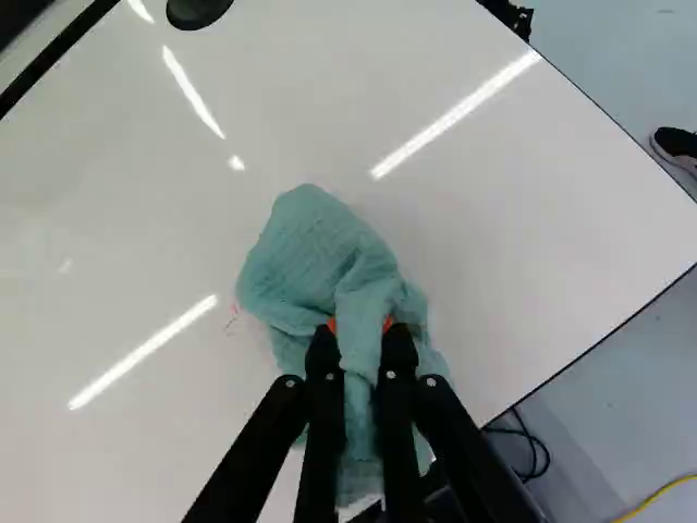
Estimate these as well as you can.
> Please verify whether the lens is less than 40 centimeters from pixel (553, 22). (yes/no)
no
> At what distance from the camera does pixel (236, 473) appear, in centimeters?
8.6
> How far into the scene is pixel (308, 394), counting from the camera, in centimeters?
11.4
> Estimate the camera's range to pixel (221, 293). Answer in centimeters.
23.5
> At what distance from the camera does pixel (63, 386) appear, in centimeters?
24.9
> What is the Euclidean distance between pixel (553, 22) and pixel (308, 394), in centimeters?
157.0
